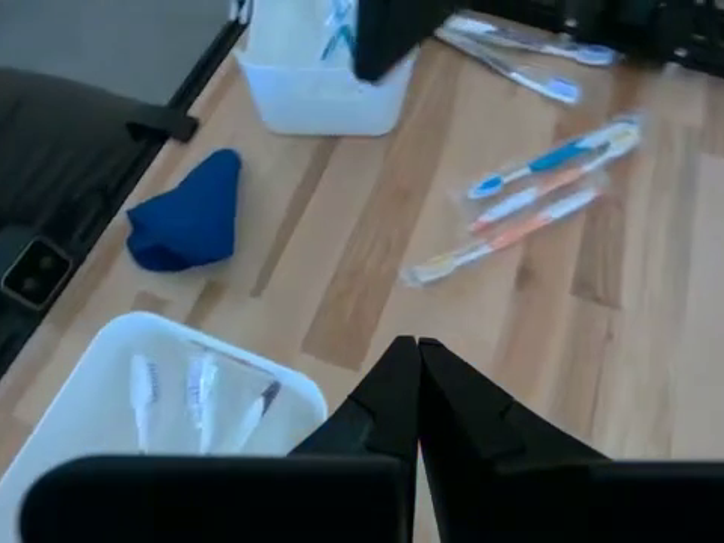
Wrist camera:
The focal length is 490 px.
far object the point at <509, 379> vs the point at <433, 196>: The point at <433, 196>
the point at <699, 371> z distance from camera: 35.1 centimeters
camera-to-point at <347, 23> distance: 44.4 centimeters
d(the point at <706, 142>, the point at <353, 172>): 32.8 centimeters
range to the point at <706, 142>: 44.3 centimeters
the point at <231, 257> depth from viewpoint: 38.7 centimeters
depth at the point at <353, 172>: 42.3 centimeters
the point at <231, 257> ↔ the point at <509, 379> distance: 22.9 centimeters
